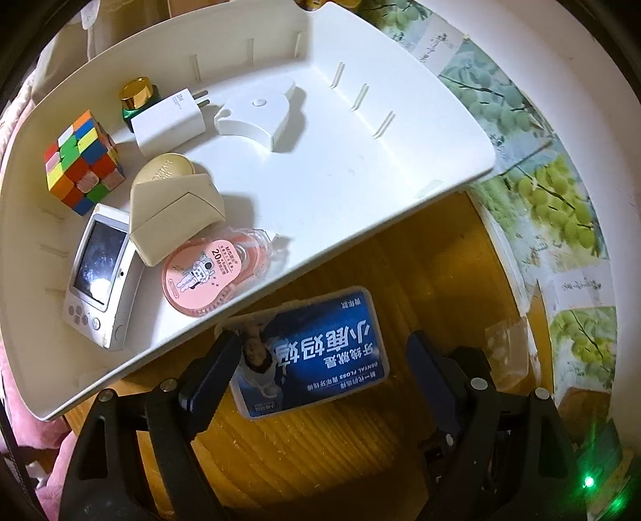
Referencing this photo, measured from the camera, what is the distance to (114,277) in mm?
112

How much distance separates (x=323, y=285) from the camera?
0.539ft

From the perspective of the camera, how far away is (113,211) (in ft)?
0.387

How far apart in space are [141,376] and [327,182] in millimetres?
198

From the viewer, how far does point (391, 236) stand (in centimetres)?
18.2

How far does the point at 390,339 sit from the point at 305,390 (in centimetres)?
7.7

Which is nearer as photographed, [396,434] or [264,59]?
[396,434]

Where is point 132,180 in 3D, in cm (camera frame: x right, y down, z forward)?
(-15.2, -7.1, 14.6)

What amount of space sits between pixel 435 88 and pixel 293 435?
256mm

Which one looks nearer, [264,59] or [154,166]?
[154,166]

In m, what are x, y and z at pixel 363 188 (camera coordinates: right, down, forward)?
(0.033, -0.061, 0.183)

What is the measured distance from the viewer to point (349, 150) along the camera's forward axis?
18.8 centimetres

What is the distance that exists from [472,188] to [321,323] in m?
0.212

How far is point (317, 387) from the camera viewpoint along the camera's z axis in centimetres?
12.0

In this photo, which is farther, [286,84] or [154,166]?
[286,84]

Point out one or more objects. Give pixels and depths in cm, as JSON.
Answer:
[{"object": "floss box", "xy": [310, 353], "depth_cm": 12.2}]

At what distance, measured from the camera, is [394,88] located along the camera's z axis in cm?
15.0

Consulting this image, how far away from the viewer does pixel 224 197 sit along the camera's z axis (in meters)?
0.161
